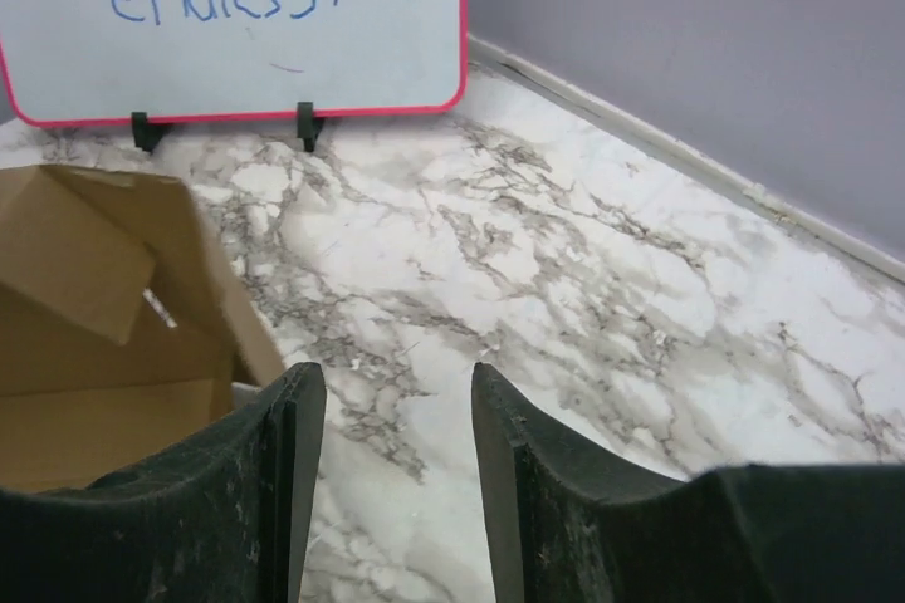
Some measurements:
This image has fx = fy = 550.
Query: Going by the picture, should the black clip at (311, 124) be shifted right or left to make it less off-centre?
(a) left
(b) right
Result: (b) right
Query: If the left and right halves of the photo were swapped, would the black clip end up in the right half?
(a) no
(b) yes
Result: (b) yes
